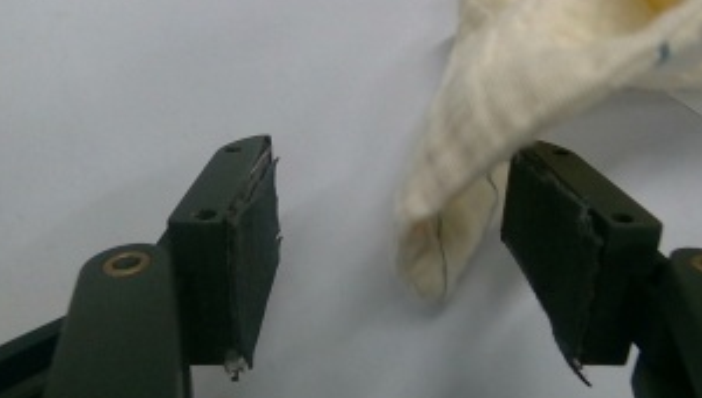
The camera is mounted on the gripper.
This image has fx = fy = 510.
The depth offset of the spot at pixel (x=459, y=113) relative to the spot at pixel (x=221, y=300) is 3.6 cm.
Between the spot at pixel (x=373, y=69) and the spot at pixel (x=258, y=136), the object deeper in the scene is the spot at pixel (x=373, y=69).
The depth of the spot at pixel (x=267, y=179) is 9.6 cm.
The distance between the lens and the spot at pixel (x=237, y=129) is 13.4 cm.
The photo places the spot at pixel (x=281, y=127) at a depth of 13.6 cm.
